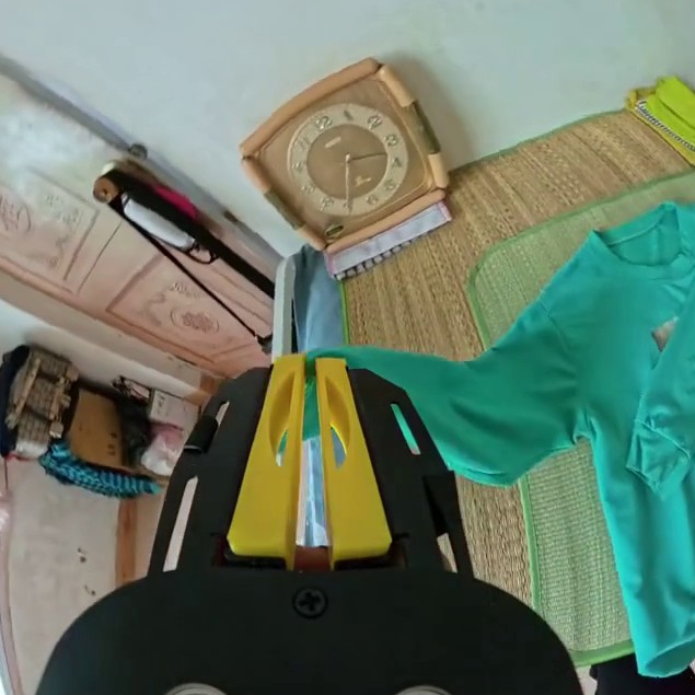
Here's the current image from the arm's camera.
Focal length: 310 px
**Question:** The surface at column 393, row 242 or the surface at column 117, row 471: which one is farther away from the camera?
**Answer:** The surface at column 117, row 471

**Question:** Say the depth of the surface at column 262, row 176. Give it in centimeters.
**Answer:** ~60.8 cm

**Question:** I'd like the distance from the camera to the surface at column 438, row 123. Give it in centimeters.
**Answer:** ~59.0 cm

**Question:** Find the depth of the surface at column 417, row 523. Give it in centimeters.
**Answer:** ~6.4 cm

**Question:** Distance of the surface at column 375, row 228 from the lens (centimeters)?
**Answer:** ~72.5 cm

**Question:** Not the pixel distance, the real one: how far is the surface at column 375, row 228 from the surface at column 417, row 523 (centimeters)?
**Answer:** ~74.2 cm

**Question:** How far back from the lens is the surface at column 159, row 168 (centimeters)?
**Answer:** ~60.0 cm

